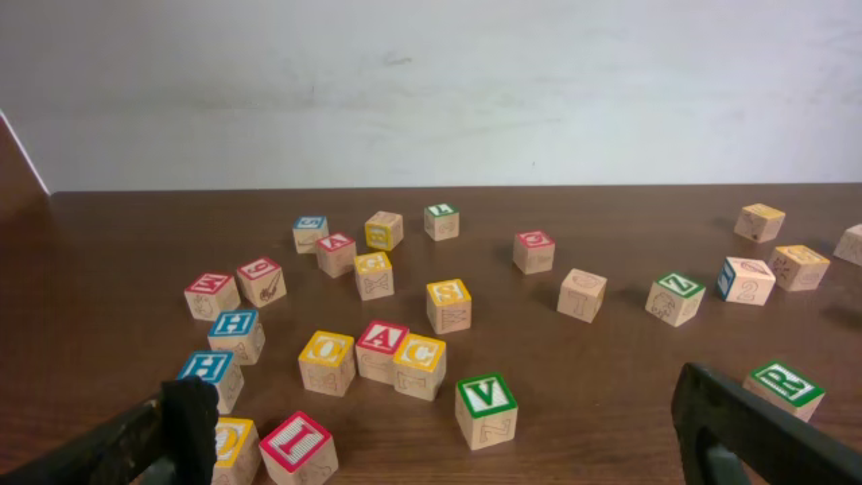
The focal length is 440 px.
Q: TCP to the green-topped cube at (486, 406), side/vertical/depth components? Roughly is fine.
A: Right 3 centimeters, down 13 centimeters, forward 12 centimeters
